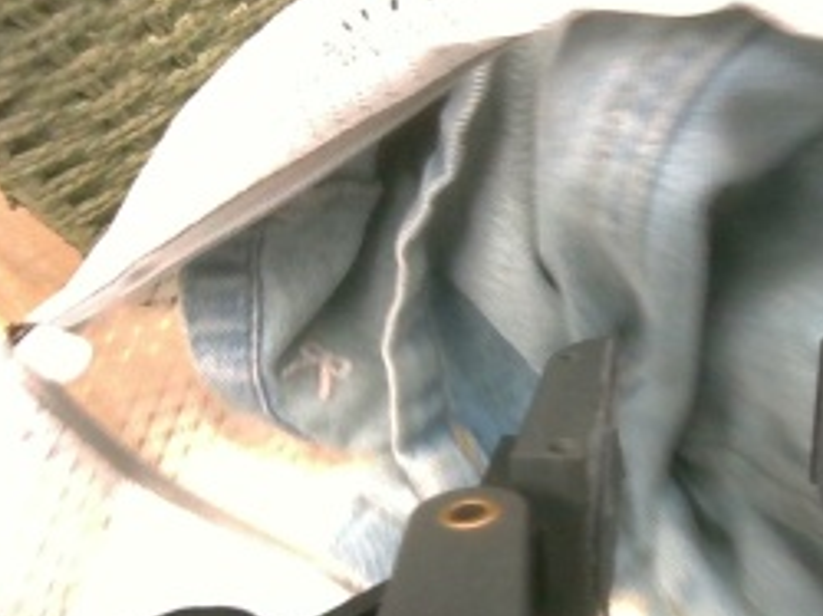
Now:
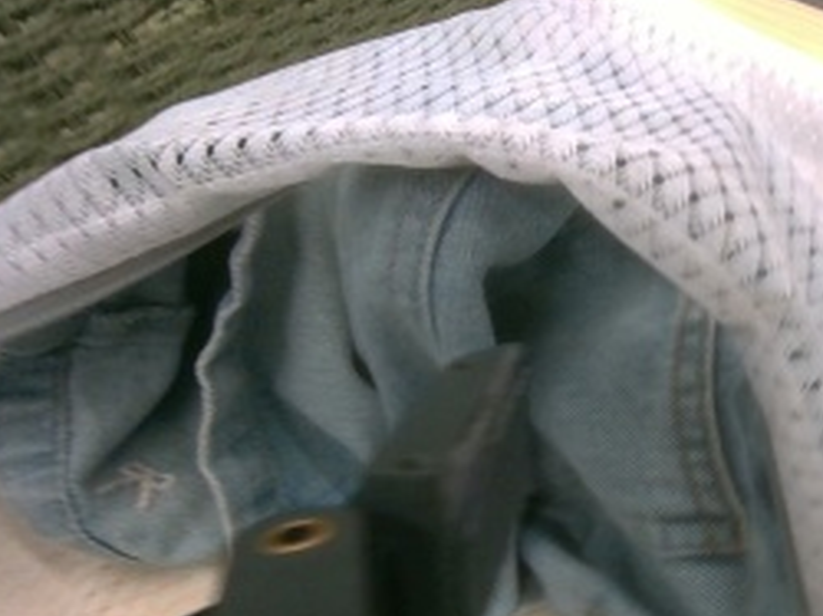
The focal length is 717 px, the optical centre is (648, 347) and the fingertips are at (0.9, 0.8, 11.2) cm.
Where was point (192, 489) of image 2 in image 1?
[368, 378]
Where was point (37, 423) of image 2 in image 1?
[233, 300]
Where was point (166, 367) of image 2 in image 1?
[350, 247]
